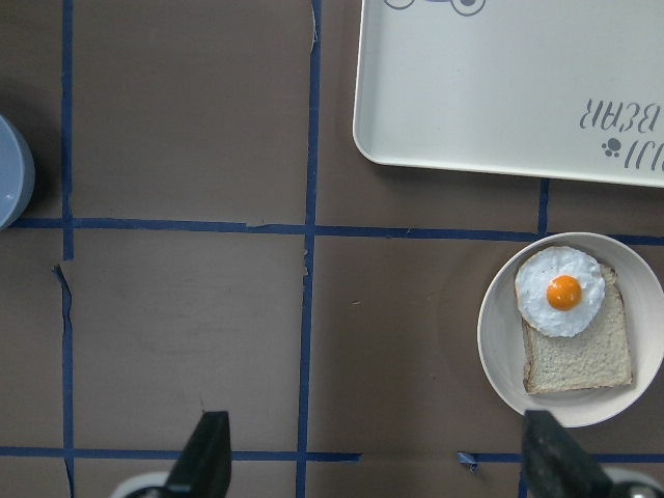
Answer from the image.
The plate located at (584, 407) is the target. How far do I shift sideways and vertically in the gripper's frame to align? right by 0.248 m, down by 0.142 m
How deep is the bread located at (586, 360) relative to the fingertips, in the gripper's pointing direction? 0.325 m
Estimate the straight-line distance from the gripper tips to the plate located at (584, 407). 0.435 m
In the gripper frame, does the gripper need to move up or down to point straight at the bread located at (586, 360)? down
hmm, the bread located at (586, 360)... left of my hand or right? right
